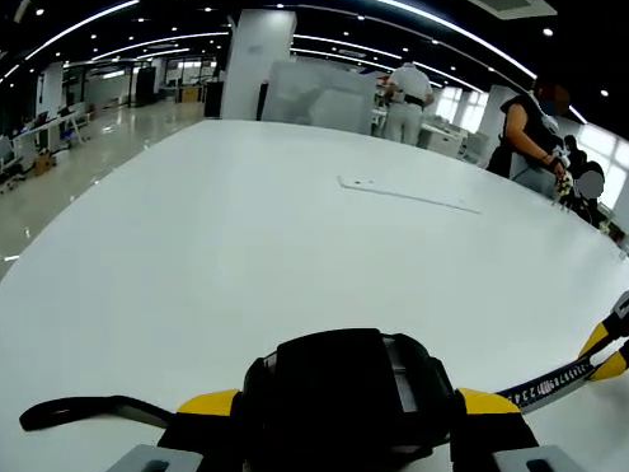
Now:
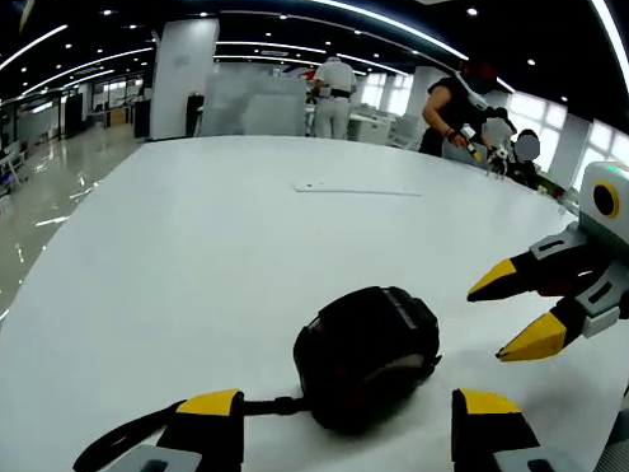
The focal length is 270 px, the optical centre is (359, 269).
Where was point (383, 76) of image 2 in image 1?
[458, 91]
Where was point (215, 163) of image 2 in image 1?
[266, 147]
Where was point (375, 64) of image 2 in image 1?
[451, 76]
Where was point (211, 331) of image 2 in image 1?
[193, 325]
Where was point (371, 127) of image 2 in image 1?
[442, 140]
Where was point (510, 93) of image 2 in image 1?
[581, 124]
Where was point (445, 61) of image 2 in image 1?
[518, 81]
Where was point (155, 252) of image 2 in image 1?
[170, 227]
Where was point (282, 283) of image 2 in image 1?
[292, 286]
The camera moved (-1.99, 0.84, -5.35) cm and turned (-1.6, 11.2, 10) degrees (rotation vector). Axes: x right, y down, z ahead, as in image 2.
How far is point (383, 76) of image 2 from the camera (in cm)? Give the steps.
Match in image 1: (458, 91)
Lens distortion: too large to triangulate
Depth: about 563.4 cm
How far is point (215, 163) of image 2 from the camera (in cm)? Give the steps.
Match in image 1: (266, 147)
Lens distortion: too large to triangulate
Depth: about 54.1 cm
